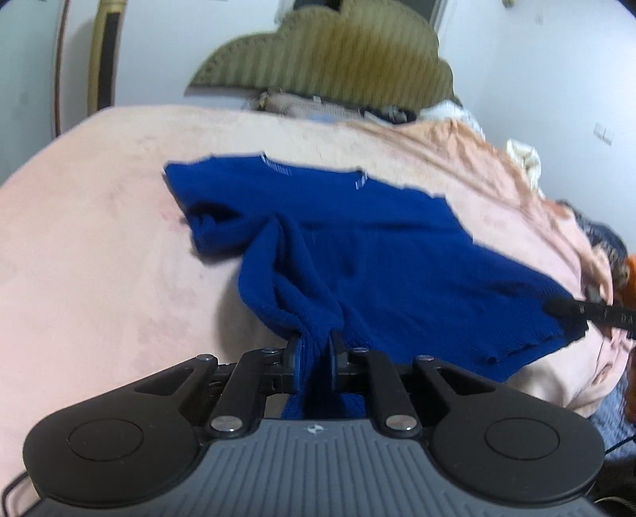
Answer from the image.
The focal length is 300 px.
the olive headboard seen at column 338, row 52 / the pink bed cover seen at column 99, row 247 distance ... 167.3 centimeters
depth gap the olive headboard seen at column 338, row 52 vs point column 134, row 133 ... 89.4 centimeters
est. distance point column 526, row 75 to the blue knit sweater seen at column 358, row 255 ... 250.1 centimeters
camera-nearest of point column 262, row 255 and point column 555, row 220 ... Point column 262, row 255
